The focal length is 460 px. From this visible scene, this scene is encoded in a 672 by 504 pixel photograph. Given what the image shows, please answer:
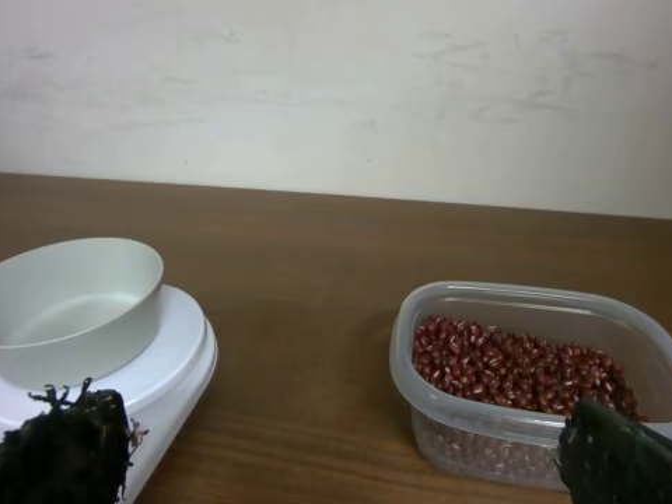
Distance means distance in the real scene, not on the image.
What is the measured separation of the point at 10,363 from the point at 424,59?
0.492 meters

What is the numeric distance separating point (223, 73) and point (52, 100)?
0.860 ft

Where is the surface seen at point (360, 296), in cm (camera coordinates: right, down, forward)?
(2.3, 4.1, 42.7)

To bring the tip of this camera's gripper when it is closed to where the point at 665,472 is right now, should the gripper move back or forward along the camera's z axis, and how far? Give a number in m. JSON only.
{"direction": "back", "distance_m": 0.031}

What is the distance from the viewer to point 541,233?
0.536 metres

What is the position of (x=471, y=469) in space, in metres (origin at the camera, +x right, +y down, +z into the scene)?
(0.077, 0.124, 0.255)

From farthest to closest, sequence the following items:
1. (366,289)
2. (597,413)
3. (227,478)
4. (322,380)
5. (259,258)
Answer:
(259,258) > (366,289) > (322,380) > (227,478) > (597,413)

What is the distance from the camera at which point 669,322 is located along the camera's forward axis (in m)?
0.386

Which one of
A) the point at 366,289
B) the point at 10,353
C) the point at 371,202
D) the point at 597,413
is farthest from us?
the point at 371,202

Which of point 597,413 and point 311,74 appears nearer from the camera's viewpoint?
point 597,413

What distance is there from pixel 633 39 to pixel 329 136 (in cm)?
36.3

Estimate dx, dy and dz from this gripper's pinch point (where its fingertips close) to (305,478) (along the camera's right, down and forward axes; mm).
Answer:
(-21, 98, 171)

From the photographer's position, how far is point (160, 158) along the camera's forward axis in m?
0.661

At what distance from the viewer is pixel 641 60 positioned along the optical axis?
491mm

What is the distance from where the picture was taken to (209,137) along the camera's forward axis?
631 mm

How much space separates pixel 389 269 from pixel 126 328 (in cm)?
26.4

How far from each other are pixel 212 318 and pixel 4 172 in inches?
21.61

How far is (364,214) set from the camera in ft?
1.907

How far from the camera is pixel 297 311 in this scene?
15.98 inches

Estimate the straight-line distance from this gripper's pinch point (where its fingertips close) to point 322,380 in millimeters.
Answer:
247

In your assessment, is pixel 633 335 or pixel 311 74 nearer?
pixel 633 335

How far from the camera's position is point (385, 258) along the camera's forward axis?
486 millimetres

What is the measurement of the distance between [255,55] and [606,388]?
1.696 feet

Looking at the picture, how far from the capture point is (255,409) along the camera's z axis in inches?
12.26

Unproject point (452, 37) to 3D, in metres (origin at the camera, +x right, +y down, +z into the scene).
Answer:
(0.135, -0.247, 0.516)

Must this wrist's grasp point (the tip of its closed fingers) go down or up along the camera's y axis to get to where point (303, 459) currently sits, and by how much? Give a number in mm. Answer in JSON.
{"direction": "down", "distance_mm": 92}
